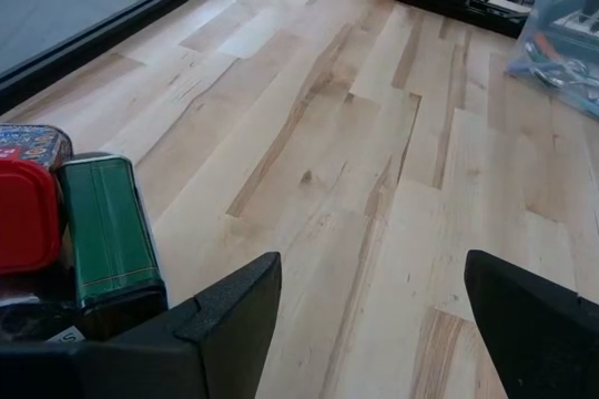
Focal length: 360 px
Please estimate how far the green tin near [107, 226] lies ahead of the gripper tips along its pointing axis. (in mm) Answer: around 42 mm
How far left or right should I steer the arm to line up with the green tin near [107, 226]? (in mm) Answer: left 110 mm
